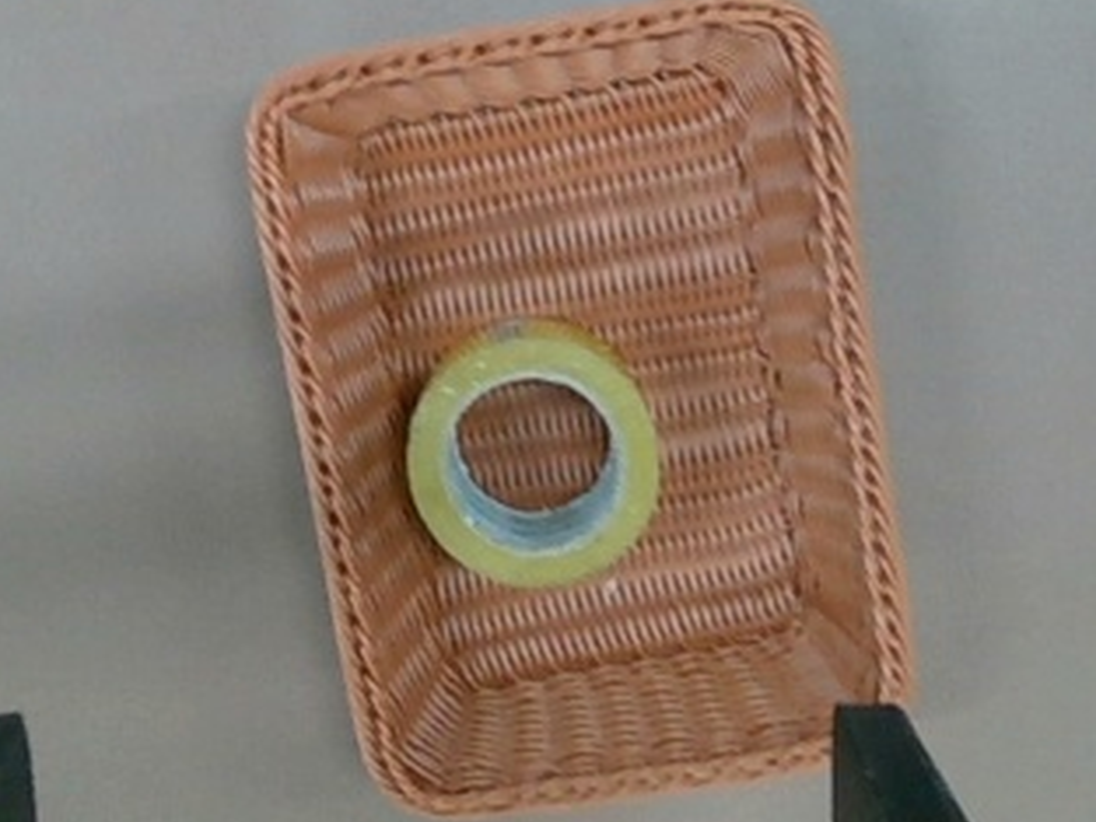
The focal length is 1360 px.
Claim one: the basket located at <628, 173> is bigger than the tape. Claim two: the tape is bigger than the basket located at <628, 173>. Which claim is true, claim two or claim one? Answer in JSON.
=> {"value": "claim one"}
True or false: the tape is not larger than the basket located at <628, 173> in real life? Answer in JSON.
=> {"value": "true"}
